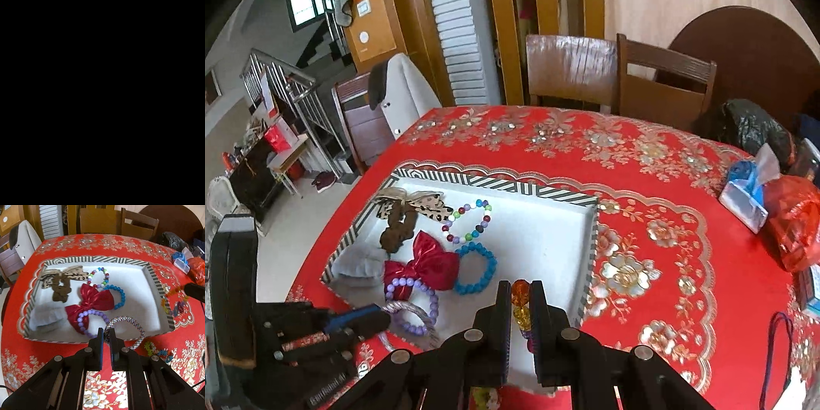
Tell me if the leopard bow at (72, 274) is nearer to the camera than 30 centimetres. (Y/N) Y.
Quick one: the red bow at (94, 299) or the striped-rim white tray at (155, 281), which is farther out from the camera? The striped-rim white tray.
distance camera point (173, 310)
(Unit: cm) 24.1 centimetres.
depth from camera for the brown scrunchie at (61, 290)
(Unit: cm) 20.6 centimetres.
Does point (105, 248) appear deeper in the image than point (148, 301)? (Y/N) Y.
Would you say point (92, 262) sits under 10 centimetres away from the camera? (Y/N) N.
